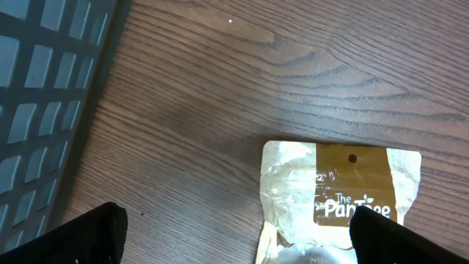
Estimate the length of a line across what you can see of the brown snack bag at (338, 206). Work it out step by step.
True size ≈ 12.9 cm
Edges: (262, 202), (407, 210)
Size in pixels = √((407 − 262)² + (210 − 202)²) = 145 px
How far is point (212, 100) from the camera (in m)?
0.233
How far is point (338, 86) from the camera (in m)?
0.222
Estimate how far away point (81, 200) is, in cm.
25.8
